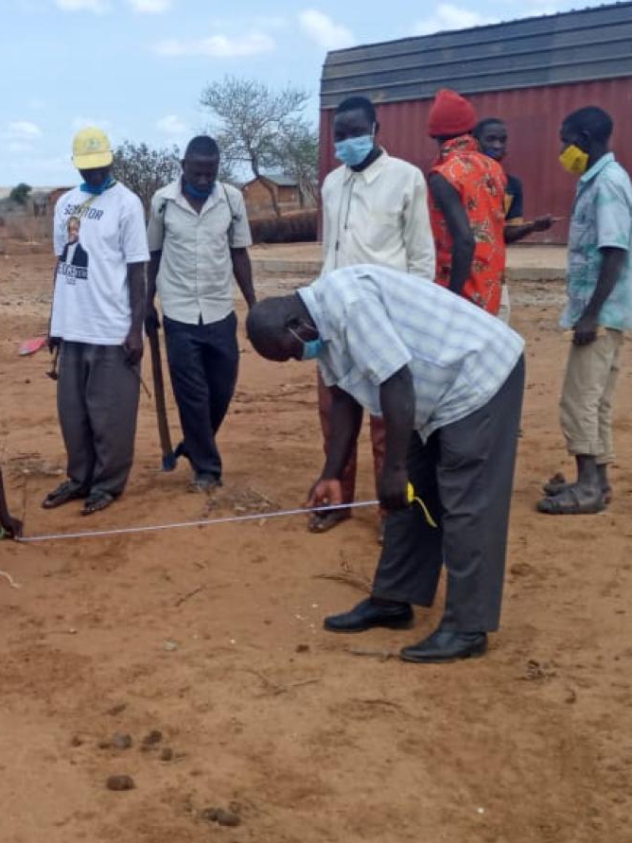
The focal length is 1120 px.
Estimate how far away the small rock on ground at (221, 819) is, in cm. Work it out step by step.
Edges: (202, 813), (241, 821)
Actual size ≈ 10.6 cm
Apparent size = √((241 − 202)² + (821 − 813)²) = 40 px
Distance = focal length × actual size / apparent size = 1120 × 10.6 / 40 = 296.8 cm
